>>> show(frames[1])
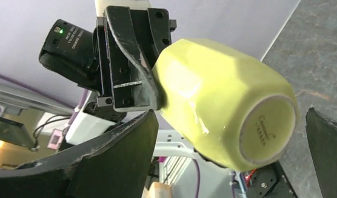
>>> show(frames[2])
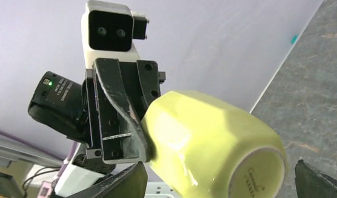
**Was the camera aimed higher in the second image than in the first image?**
yes

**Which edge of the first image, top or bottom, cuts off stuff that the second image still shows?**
top

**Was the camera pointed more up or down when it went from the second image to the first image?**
down

